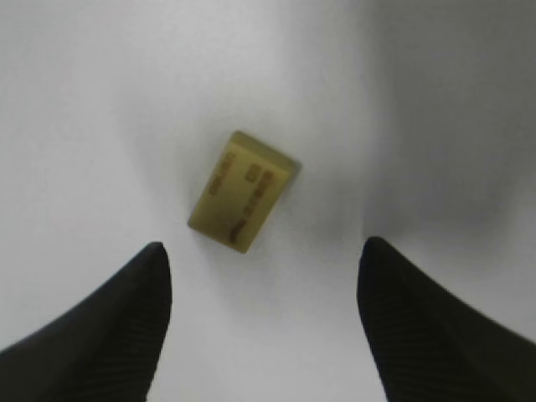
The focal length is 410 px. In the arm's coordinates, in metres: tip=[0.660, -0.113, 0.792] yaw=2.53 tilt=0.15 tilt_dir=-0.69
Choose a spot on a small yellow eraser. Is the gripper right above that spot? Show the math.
Small yellow eraser: pixel (244, 189)
Spot straight below the gripper: (269, 256)
Offset right in the image ≈ -0.007 m
Offset up in the image ≈ 0.023 m
Image right, in the arm's axes = (cos(yaw), sin(yaw)) = (cos(2.53), sin(2.53)) = (-0.819, 0.574)
Image up, in the arm's axes = (-sin(yaw), cos(yaw)) = (-0.574, -0.819)
Move = offset right × image right + offset up × image up = -0.007 × (-0.819, 0.574) + 0.023 × (-0.574, -0.819) = (-0.007, -0.023) m
Target = tip + move = (0.660, -0.113) + (-0.007, -0.023) = (0.653, -0.136) m
Length of the move = √((-0.007)² + (-0.023)²) = 0.024 m
Lined up (within 0.02 m)? 0.024 ≥ 0.02, so no
